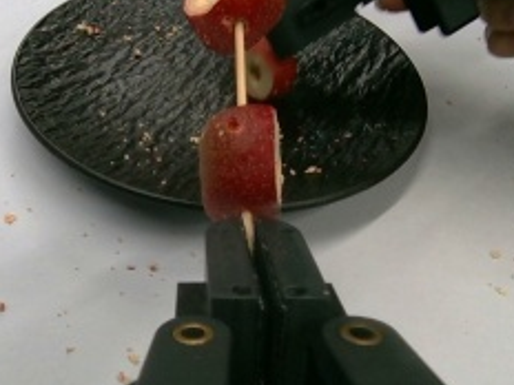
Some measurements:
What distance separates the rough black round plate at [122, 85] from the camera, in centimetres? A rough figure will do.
25 cm
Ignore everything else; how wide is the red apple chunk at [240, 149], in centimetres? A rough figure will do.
2 cm
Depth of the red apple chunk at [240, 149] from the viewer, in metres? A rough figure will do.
0.10 m
